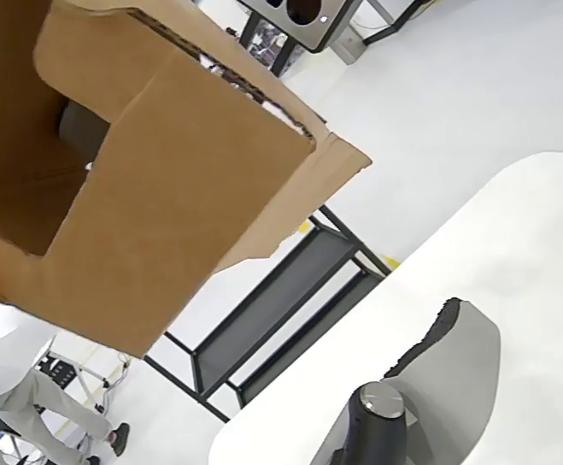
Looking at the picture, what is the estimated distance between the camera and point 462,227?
0.573 m

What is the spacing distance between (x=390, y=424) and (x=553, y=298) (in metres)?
0.404

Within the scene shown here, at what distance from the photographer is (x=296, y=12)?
0.221m

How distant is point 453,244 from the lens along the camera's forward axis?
563 millimetres

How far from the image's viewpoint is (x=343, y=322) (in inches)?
24.11

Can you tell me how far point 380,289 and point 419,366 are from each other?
534 mm

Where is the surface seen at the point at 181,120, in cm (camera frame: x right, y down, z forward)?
(-2.1, -2.3, 8.3)

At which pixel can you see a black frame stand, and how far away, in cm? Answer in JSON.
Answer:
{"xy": [268, 314], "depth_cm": 125.0}

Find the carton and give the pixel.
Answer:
[166, 178]

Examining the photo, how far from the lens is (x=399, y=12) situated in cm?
376.5

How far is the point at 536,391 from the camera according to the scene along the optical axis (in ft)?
1.191

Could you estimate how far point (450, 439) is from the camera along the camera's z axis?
80 mm

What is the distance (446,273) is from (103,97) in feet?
1.691

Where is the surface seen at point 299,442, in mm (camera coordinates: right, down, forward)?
(21, 258, 499)

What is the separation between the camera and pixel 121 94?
76mm
